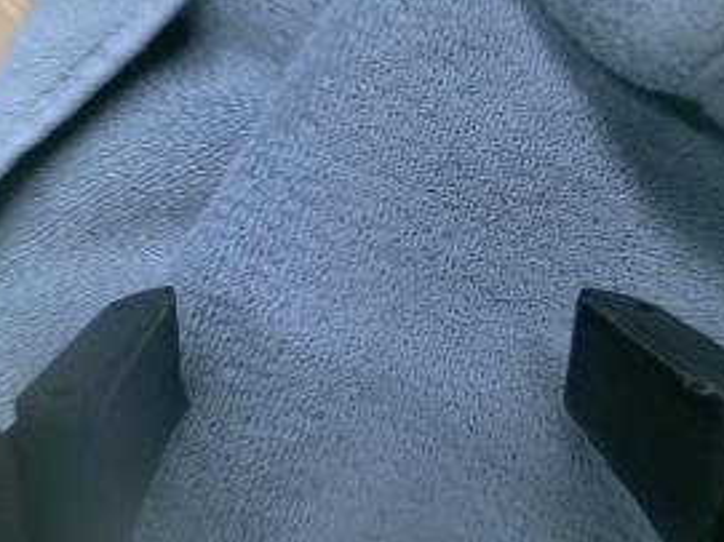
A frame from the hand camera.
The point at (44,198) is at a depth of 14.3 cm.
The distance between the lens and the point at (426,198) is 14.0 cm.
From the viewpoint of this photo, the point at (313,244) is 13.3 cm away.
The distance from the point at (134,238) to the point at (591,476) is 11.4 cm.
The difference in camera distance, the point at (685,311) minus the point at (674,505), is 4.8 cm.
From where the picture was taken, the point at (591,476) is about 10.1 cm away.
